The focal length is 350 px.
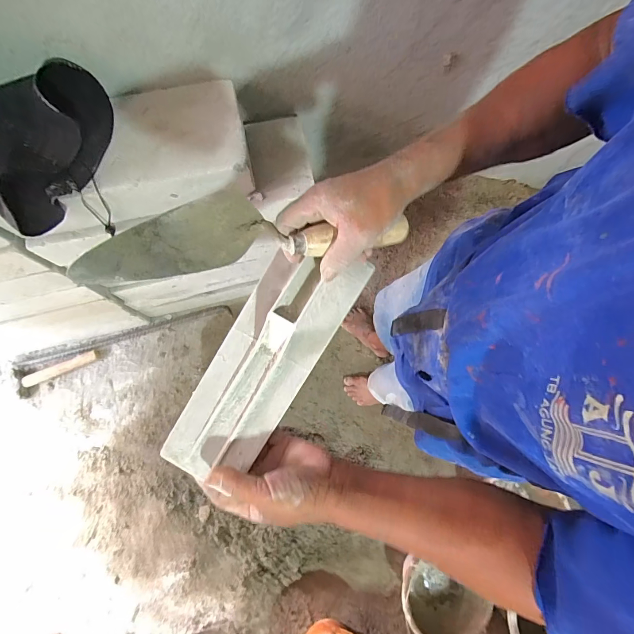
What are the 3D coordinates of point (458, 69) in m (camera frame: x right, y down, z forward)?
(0.320, -0.558, 0.797)

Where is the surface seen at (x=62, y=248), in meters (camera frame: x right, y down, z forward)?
(-0.519, -0.139, 0.719)

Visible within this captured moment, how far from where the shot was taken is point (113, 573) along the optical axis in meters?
1.094

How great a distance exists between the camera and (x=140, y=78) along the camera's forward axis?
0.644 meters

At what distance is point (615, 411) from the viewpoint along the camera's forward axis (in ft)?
0.628

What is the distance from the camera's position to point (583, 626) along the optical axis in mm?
247

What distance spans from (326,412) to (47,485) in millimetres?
939

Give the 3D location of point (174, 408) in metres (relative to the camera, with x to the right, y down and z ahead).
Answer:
(-0.504, 0.324, 1.247)

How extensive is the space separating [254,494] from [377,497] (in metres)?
0.116

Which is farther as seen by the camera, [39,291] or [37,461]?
[37,461]

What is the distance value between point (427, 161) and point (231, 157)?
0.442 metres

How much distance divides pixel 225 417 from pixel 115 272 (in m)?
0.176

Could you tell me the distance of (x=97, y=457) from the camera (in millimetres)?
1173

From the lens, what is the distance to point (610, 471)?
19.7 centimetres

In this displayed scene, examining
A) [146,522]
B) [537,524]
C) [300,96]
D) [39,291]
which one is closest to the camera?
[537,524]

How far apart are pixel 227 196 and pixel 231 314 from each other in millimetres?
1001

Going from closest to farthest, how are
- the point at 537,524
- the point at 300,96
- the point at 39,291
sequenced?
the point at 537,524 < the point at 300,96 < the point at 39,291

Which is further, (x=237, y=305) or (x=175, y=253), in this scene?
(x=237, y=305)

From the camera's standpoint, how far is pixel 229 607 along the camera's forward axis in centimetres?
108.1

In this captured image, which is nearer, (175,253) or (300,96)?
(175,253)

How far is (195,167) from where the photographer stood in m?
0.636

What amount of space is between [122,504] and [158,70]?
1.206m

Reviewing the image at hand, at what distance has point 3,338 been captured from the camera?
1.220 meters
